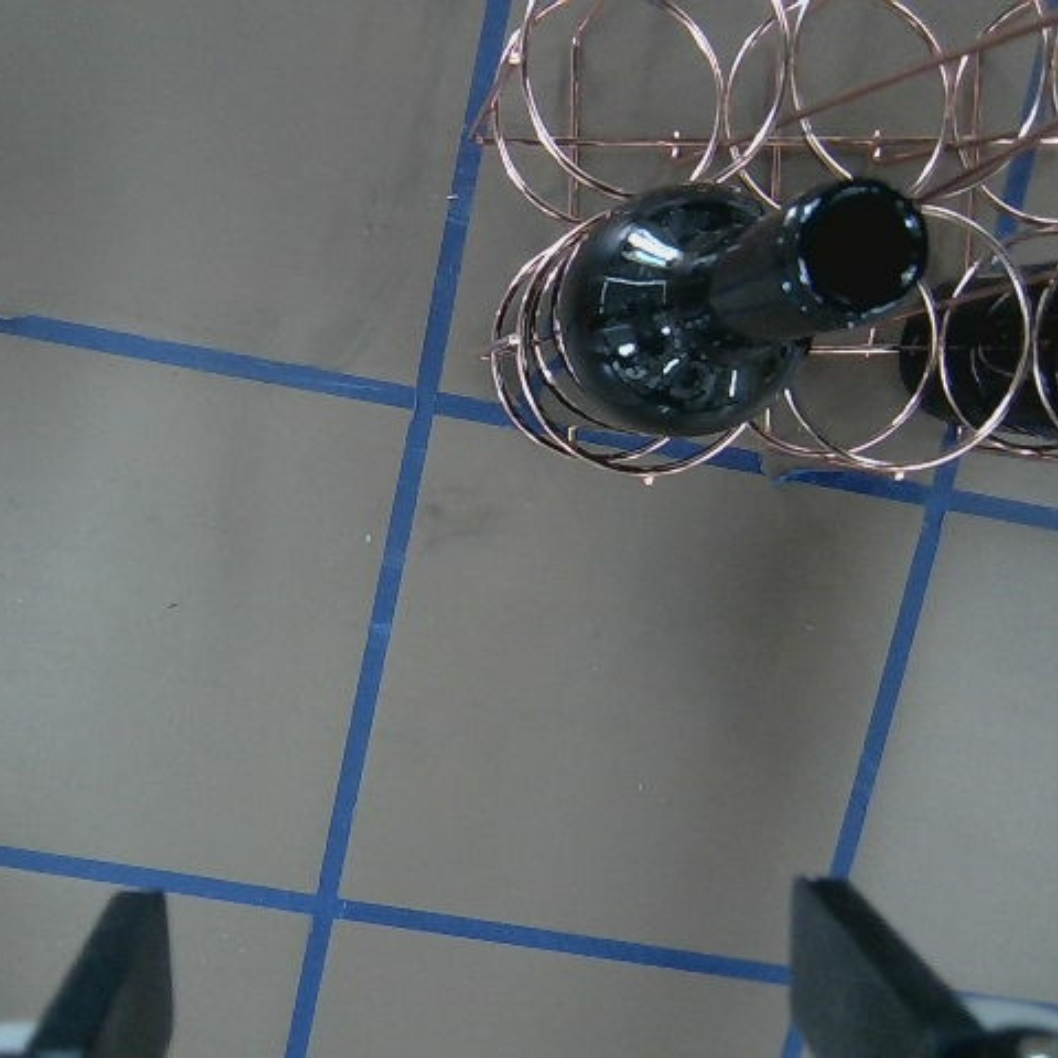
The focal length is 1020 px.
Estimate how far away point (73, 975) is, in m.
0.120
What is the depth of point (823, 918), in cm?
13.4
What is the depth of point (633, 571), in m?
0.458
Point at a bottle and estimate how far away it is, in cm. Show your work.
Position in the image: (693, 303)
Edges: (738, 190), (746, 419)
Size in the image = √((746 − 738)² + (419 − 190)²) = 229 px
Physical size ≈ 6.2 cm
Depth = focal length × physical size ÷ size in the image = 1020 × 6.2 ÷ 229 = 27.6 cm
